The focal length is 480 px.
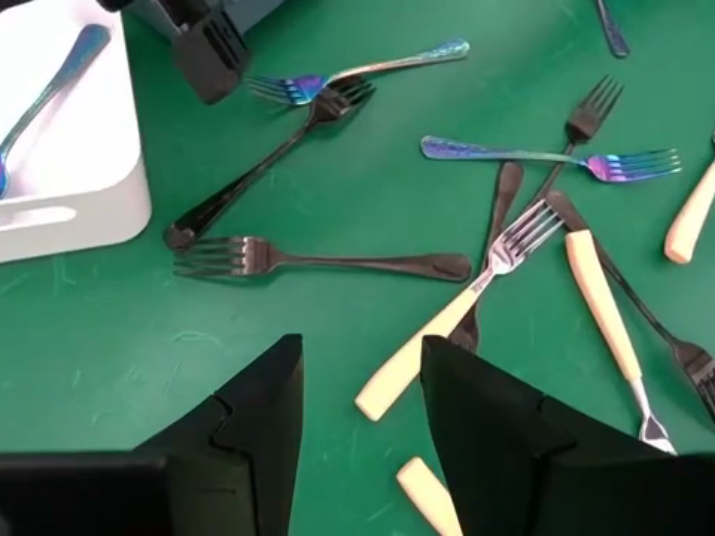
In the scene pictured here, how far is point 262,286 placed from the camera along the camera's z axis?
1.042 feet

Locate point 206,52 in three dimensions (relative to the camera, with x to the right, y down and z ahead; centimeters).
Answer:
(-7.1, -10.1, 22.1)

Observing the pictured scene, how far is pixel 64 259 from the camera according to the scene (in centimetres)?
29.4

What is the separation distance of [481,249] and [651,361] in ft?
0.475

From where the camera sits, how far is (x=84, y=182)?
306 millimetres

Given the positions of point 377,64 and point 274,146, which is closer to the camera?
point 274,146

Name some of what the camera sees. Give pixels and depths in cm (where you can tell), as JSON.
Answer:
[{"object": "black fork", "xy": [315, 262], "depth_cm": 32.8}, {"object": "cream-handled fork", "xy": [441, 326]}, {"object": "green table", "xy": [17, 358], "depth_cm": 26.9}]

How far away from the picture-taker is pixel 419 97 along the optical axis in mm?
402

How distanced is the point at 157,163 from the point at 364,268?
0.538 ft

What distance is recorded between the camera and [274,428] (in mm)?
70

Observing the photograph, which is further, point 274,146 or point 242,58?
point 274,146

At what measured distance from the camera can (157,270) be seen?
1.001 feet

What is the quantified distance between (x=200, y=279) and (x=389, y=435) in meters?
0.157

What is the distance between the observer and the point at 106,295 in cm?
29.2

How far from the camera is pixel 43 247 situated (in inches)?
10.77

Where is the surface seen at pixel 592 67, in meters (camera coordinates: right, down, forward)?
(0.213, -0.183, 0.458)

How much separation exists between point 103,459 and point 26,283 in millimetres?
313

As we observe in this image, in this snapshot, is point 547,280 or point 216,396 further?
point 547,280
